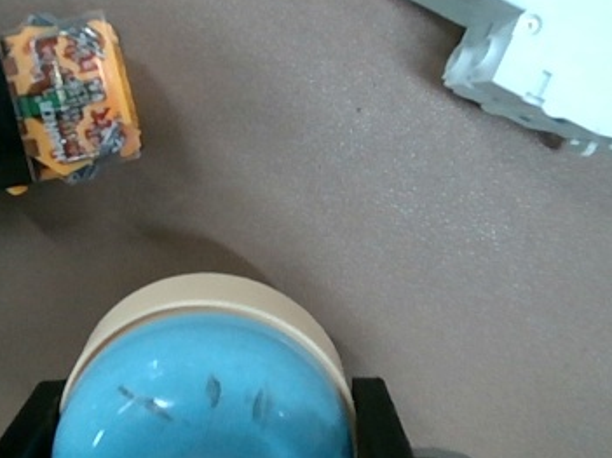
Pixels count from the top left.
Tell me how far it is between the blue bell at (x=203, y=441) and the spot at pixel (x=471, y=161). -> Approximately 0.100 m
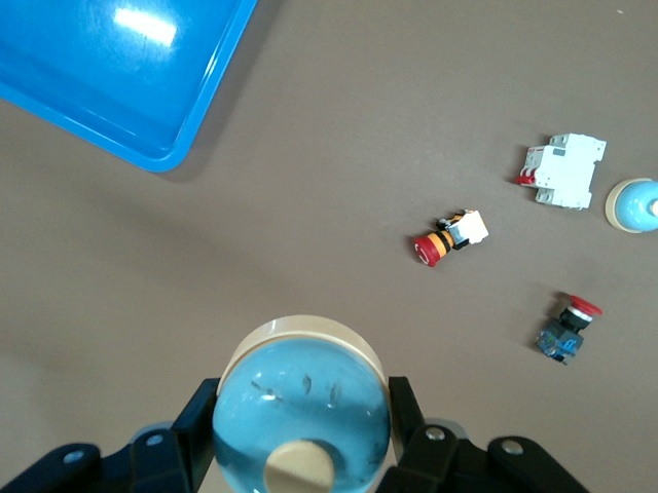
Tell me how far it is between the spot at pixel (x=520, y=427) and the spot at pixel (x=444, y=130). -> Approximately 0.398 m
